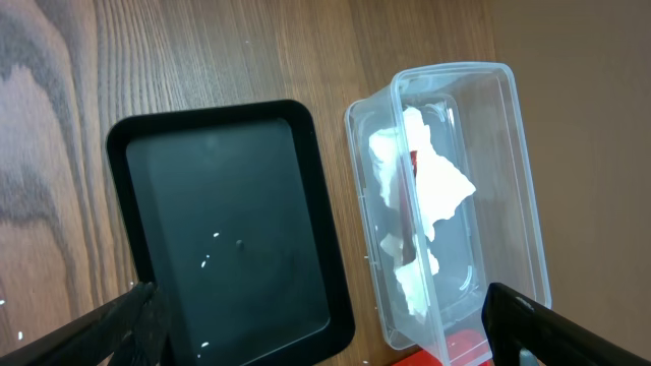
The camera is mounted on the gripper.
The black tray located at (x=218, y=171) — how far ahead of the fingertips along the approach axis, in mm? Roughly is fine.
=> 240 millimeters
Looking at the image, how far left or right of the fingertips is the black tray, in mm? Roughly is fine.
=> 111 millimeters left
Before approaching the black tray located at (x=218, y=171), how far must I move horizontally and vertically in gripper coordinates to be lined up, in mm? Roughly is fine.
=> 111 millimeters left; 66 millimeters down
